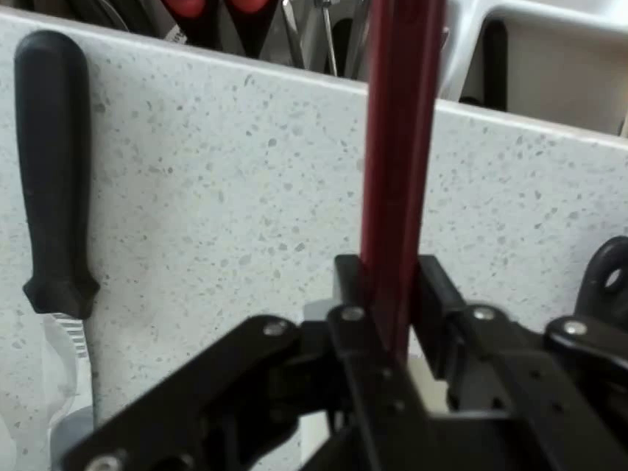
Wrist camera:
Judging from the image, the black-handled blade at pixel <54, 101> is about 0.13 metres long.
